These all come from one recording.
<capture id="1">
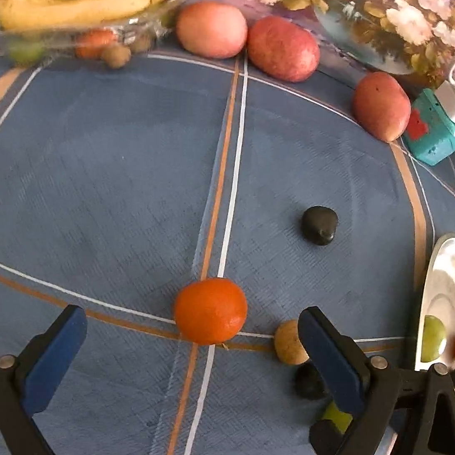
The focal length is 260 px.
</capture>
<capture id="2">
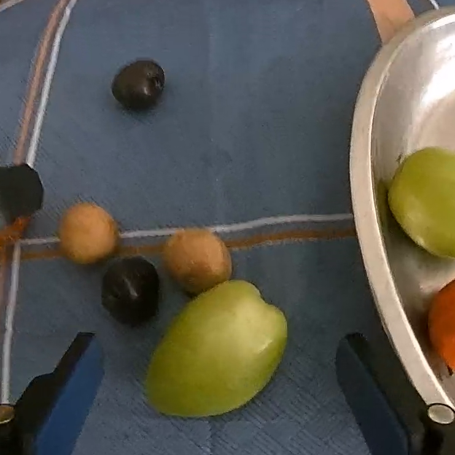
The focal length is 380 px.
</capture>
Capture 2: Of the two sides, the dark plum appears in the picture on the left.
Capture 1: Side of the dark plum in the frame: right.
